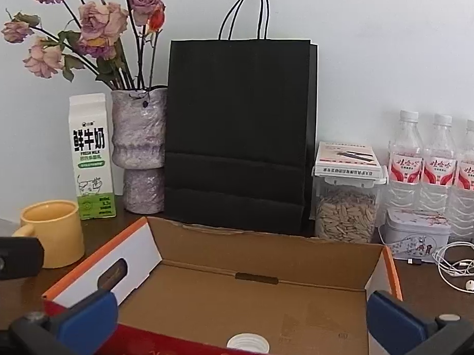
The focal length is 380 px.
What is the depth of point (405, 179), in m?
0.609
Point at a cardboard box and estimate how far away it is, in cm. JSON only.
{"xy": [186, 287], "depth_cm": 48.2}
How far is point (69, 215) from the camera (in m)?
0.508
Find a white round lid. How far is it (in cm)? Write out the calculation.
Position in the image: (252, 340)
Endpoints: (229, 338), (269, 345)
Size in pixels = sqrt((269 - 229)^2 + (345 - 338)^2) = 41 px
Real size ≈ 4.0 cm
Depth = focal length * real size / size in pixels = 380 * 4.0 / 41 = 37.1 cm
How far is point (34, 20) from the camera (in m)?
0.613
